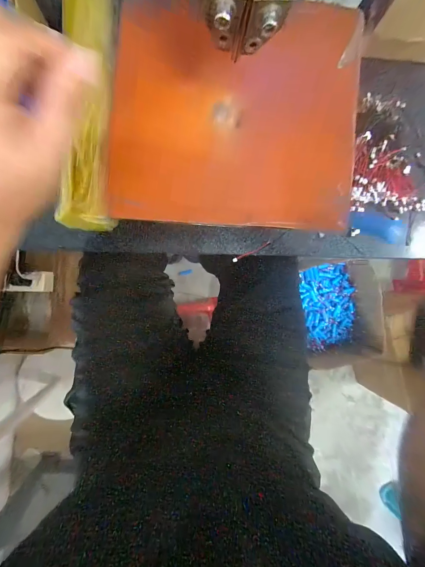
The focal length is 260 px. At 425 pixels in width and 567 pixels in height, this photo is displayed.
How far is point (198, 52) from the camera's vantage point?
235mm

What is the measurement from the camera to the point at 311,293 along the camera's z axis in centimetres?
88.7

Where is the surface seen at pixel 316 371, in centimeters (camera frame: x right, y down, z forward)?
(45.8, 38.9, 116.2)

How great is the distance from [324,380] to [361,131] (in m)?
1.060

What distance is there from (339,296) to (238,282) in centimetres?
54.5

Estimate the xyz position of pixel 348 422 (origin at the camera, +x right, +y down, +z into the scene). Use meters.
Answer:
(0.586, 0.600, 1.139)

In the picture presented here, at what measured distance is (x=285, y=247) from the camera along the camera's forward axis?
0.363 metres

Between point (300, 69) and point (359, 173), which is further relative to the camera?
point (359, 173)

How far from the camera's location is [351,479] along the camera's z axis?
1.163 meters

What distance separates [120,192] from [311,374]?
115.0 cm

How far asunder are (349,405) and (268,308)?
0.903 metres

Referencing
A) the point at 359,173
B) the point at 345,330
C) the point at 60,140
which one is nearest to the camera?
the point at 60,140

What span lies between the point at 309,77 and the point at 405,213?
0.782 ft

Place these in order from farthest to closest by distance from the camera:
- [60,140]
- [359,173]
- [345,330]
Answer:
[345,330] → [359,173] → [60,140]

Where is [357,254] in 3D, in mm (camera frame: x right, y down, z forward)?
(207, -42, 376)

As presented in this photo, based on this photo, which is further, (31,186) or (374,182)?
(374,182)

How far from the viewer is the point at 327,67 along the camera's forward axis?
0.245 metres

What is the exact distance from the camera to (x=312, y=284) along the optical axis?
2.908 feet

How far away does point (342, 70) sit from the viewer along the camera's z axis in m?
0.243

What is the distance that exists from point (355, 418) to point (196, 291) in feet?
2.838

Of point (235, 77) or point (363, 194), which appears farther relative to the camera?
point (363, 194)

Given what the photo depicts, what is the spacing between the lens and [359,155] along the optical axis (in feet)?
1.133

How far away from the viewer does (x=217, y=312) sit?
547 mm
